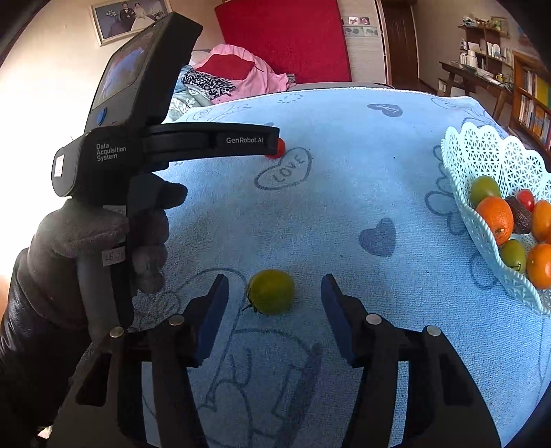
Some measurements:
Prompt: Distance from the green tomato at (271, 291) to point (203, 317)? Give it in centimeters. A rough figure will do.
Response: 5 centimetres

Prompt: Distance from point (299, 56) to point (144, 300)? Give it in centimeters. A rough figure will do.
Response: 320 centimetres

Prompt: Distance from point (238, 280) to point (158, 130)? Give it in centimeters. A rough figure will do.
Response: 12 centimetres

Prompt: Distance from point (302, 392) to point (383, 230)? Give it in centimeters. A rough figure will do.
Response: 13 centimetres

